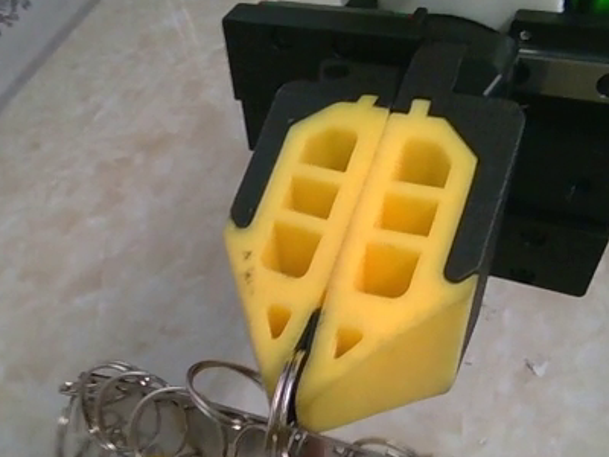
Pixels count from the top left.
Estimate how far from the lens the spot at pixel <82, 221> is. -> 542 mm
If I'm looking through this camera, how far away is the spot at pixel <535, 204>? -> 157 mm
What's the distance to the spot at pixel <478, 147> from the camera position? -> 118 mm
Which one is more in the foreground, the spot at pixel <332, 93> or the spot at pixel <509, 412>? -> the spot at pixel <332, 93>
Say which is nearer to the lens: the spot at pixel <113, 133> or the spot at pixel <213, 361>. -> the spot at pixel <213, 361>
